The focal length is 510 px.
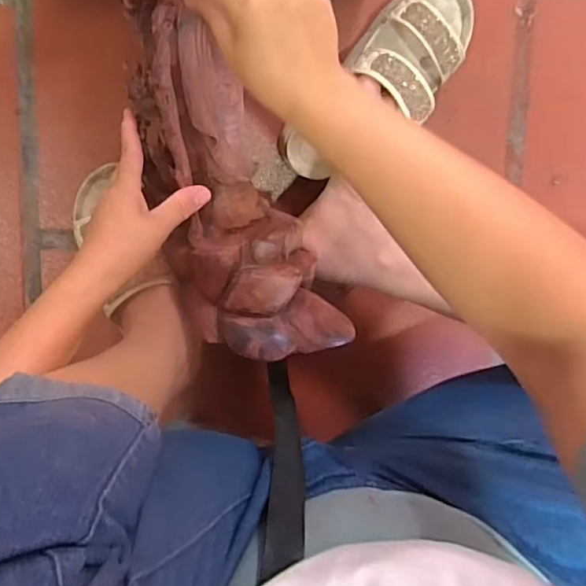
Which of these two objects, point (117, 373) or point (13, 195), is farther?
point (13, 195)

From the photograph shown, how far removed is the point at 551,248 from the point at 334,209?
20.4 cm

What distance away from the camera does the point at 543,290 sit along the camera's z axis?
28.8cm

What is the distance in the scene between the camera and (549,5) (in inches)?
20.94

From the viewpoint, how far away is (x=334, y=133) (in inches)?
12.77

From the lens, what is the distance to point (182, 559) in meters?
0.27

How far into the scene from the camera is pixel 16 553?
0.17m

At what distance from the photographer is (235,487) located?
0.36 m

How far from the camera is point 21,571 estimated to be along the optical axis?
6.89 inches

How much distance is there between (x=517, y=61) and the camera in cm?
54.8

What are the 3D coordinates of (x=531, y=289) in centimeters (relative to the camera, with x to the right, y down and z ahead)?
(11.5, -0.8, 29.2)

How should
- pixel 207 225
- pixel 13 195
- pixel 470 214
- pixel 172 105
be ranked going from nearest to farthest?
pixel 470 214 → pixel 172 105 → pixel 207 225 → pixel 13 195

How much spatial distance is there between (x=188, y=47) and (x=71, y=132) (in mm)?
195

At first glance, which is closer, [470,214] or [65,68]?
[470,214]

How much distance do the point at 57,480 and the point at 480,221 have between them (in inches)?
9.66

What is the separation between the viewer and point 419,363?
63.3 centimetres

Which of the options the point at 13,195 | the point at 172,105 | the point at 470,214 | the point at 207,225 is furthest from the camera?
the point at 13,195

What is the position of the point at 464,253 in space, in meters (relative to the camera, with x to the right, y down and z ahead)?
(0.091, -0.027, 0.310)

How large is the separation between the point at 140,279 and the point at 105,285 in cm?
10.7

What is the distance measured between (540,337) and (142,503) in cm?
21.4

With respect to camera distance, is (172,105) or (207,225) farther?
(207,225)

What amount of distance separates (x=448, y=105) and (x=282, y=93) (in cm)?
29.0

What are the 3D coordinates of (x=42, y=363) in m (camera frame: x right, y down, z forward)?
(-0.172, 0.046, 0.337)
